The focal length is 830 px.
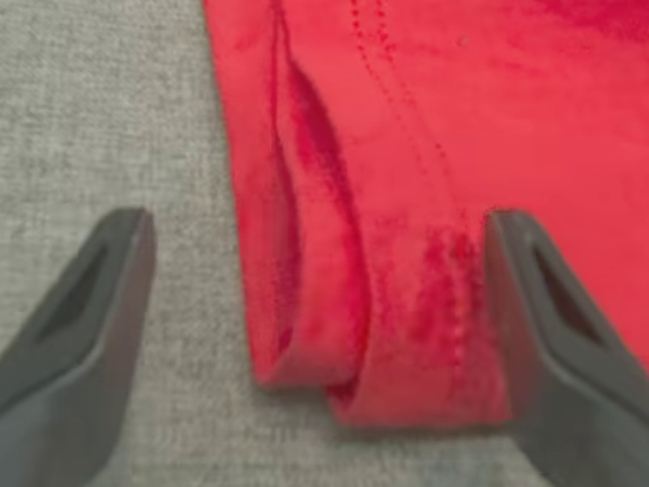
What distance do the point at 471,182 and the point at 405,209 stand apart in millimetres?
17

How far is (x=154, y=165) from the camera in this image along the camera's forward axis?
0.416 ft

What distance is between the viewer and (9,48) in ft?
0.437

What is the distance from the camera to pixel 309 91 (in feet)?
0.417

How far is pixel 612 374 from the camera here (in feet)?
0.265

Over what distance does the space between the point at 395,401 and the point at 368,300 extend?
13 mm

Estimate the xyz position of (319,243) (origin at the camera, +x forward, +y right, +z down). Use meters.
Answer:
(0.112, 0.000, 0.000)

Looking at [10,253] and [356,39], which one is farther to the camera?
[356,39]

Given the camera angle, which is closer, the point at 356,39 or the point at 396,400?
the point at 396,400

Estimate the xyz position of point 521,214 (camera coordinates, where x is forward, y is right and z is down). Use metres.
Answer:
(0.102, 0.024, -0.004)

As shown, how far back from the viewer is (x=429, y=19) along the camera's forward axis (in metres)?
0.143

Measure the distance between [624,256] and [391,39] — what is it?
5.2cm

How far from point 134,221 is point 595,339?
5.4 centimetres

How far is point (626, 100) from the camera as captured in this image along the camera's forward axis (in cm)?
14.6

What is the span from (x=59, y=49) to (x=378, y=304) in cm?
7.1

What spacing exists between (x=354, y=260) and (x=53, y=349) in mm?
44

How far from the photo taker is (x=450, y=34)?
0.472ft

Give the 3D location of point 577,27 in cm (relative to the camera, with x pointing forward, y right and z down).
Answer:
(14.9, 4.7, -4.0)

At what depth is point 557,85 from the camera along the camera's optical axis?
0.145m

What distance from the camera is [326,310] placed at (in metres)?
0.108
